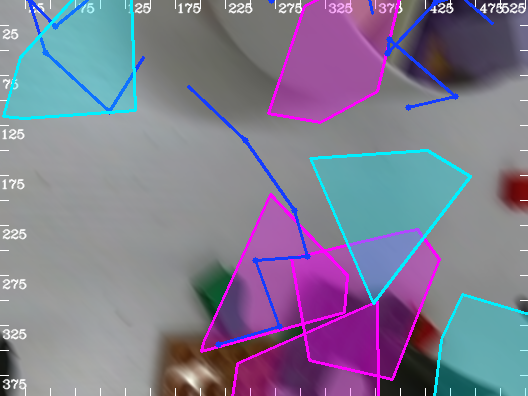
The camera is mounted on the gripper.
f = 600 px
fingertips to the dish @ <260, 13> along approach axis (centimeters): 13.6
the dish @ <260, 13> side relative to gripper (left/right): right
